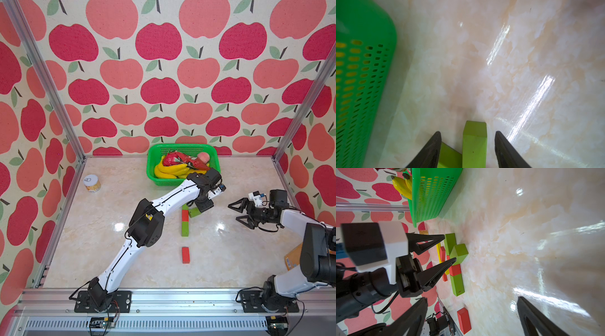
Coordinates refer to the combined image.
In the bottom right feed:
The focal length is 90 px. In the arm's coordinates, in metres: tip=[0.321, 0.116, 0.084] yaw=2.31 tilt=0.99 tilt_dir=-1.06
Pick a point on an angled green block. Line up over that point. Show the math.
Angled green block: pixel (459, 254)
Going straight down, the gripper lands at: (516, 277)
Offset right in the image ≈ -0.137 m
Offset up in the image ≈ 0.000 m
Image right, in the arm's axes = (cos(yaw), sin(yaw)) = (cos(2.31), sin(2.31)) = (-0.674, 0.739)
Image up, in the arm's axes = (-sin(yaw), cos(yaw)) = (-0.739, -0.674)
Move = offset right × image right + offset up × image up = -0.137 × (-0.674, 0.739) + 0.000 × (-0.739, -0.674) = (0.092, -0.101) m
Target = tip + move = (0.321, 0.116) + (0.092, -0.101) = (0.413, 0.015) m
Length of the move = √(0.092² + (-0.101)²) = 0.137 m
Lined up already (within 0.02 m)? 0.137 ≥ 0.02, so no
